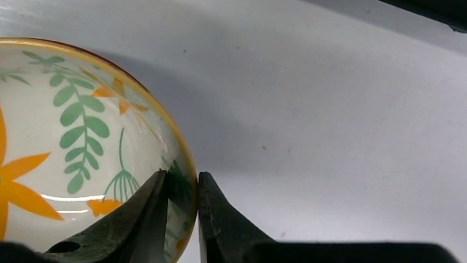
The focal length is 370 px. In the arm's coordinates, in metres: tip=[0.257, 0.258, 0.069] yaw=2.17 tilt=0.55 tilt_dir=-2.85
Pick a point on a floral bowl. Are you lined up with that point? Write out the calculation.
Floral bowl: at (23, 138)
Where the gripper would land: (182, 180)
Error right in the picture ≈ -0.068 m
Error up in the picture ≈ 0.010 m
Picture right, in the arm's axes = (cos(yaw), sin(yaw)) = (cos(2.17), sin(2.17)) = (-0.564, 0.826)
Picture up, in the arm's axes = (-sin(yaw), cos(yaw)) = (-0.826, -0.564)
Move = error right × picture right + error up × picture up = -0.068 × (-0.564, 0.826) + 0.010 × (-0.826, -0.564) = (0.030, -0.062) m
New position = tip + move = (0.257, 0.258) + (0.030, -0.062) = (0.287, 0.196) m
Length of the move = √(0.030² + (-0.062)²) = 0.069 m
Lined up (within 0.02 m)? 0.069 ≥ 0.02, so no
